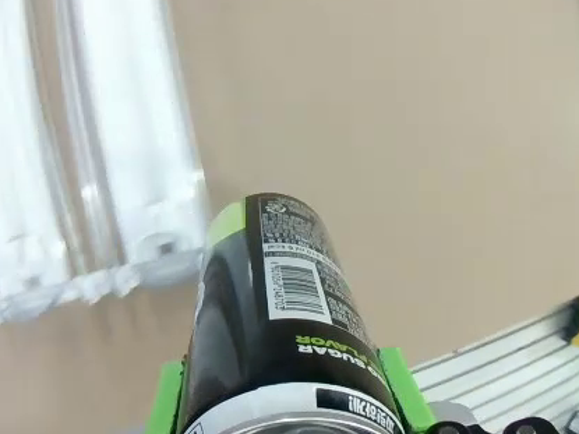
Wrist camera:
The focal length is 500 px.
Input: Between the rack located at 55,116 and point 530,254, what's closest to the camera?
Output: The rack located at 55,116
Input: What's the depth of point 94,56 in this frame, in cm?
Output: ~38.1 centimeters
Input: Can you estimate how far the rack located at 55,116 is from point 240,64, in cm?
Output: ~16.1 centimeters
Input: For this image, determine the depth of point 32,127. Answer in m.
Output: ~0.373 meters
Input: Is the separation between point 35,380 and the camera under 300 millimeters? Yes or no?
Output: No
